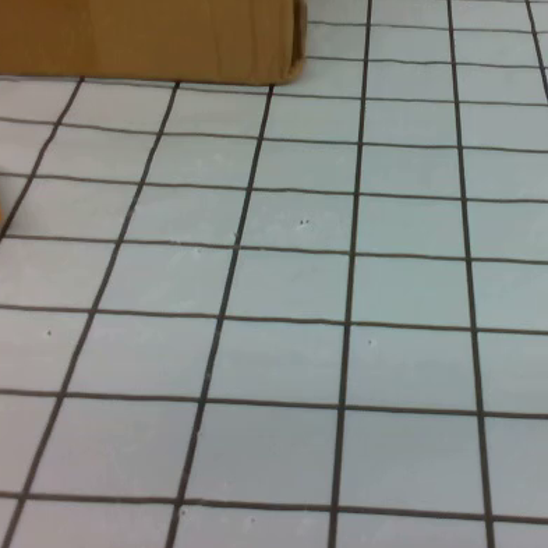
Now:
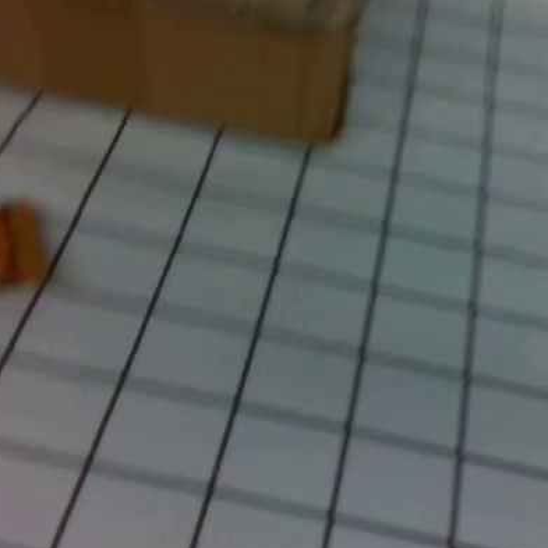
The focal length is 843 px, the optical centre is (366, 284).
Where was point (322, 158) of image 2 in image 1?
[285, 96]
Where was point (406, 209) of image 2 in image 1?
[380, 126]
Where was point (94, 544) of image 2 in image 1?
[78, 459]
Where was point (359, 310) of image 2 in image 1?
[344, 216]
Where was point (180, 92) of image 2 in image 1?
[130, 42]
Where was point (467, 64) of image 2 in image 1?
[423, 4]
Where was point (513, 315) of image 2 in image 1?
[509, 202]
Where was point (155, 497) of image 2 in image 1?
[143, 407]
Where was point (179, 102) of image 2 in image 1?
[130, 55]
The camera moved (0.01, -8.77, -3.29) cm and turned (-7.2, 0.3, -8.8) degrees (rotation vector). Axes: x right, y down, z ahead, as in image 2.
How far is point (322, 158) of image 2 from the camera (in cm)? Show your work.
Same point in image 1: (285, 96)
Lens distortion: small
Corrected for the turn = (285, 96) rotated by (7.2, -0.3, 8.8) degrees = (317, -30)
Shift in y = -30 − 158 = -188 px
Pixels from centre = -30 − 284 = -314 px
Depth = (focal length × move down − pixels from centre × move ahead) / shift = (843 × (-8.77) − (-314) × (-3.29)) / (-188) = (-7393.11 − 1033.06) / (-188) = -8426.17 / (-188) = 44.8 cm
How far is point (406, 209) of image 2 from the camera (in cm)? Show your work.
Same point in image 1: (380, 126)
Lens distortion: small
Corrected for the turn = (380, 126) rotated by (7.2, -0.3, 8.8) degrees = (409, 17)
Shift in y = 17 − 209 = -192 px
Pixels from centre = 17 − 284 = -267 px
Depth = (focal length × move down − pixels from centre × move ahead) / shift = (843 × (-8.77) − (-267) × (-3.29)) / (-192) = (-7393.11 − 878.43) / (-192) = -8271.54 / (-192) = 43.1 cm
